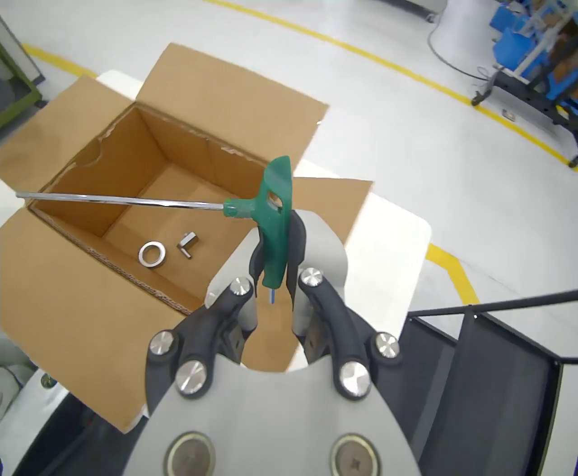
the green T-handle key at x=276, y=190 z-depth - 0.109 m
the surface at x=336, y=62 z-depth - 1.686 m
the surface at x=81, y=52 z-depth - 1.539 m
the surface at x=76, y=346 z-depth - 0.216 m
